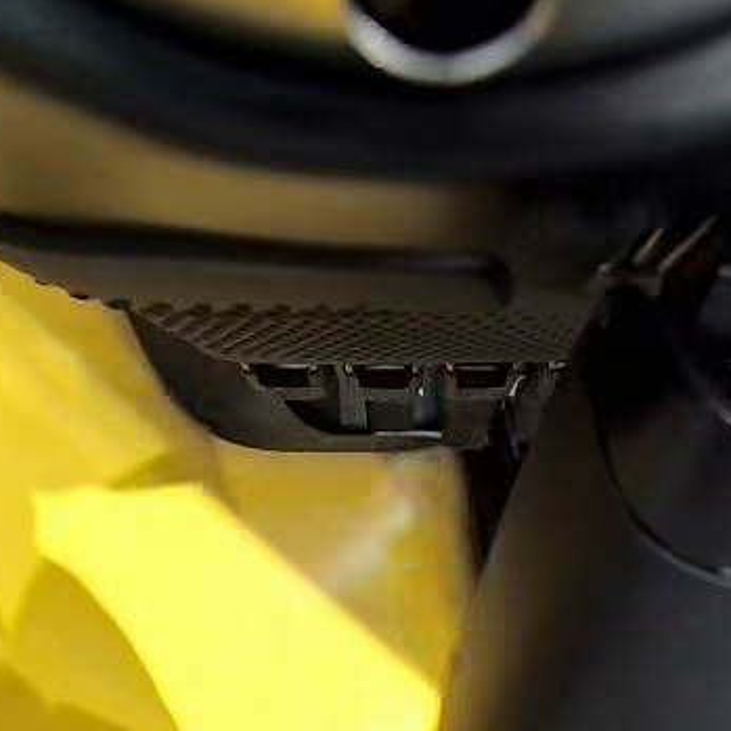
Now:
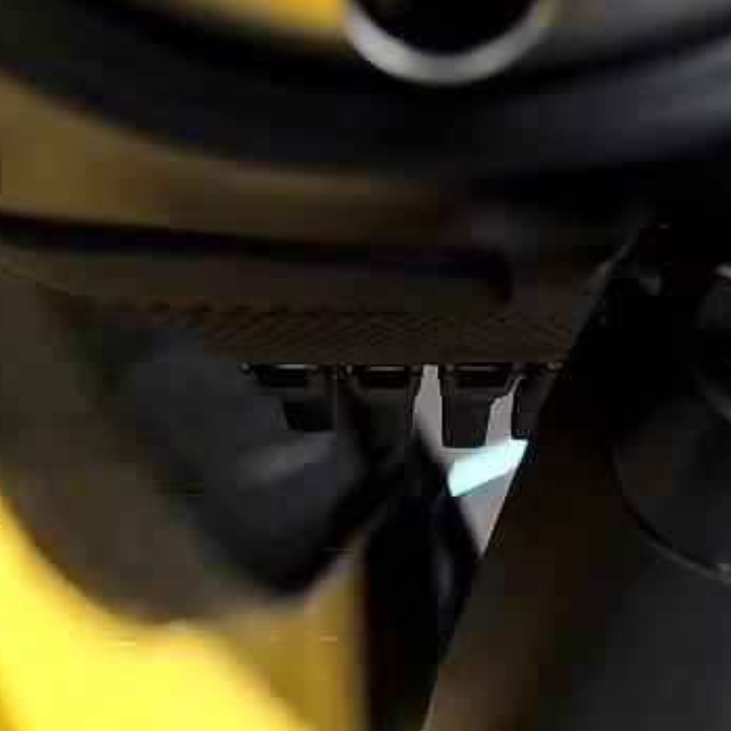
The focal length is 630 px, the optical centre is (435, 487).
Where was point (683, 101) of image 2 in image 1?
on the gripper
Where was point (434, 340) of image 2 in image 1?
on the gripper
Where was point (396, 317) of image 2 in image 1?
on the gripper
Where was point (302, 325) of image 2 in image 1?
on the gripper
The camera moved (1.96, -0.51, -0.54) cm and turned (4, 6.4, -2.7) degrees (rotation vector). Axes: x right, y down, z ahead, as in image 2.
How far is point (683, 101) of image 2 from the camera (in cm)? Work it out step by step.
Same point in image 1: it moves with the camera, so can't triangulate
Depth by eye ≈ 4.5 cm
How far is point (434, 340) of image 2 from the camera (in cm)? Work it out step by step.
Same point in image 1: it moves with the camera, so can't triangulate
Depth by eye ≈ 8.1 cm
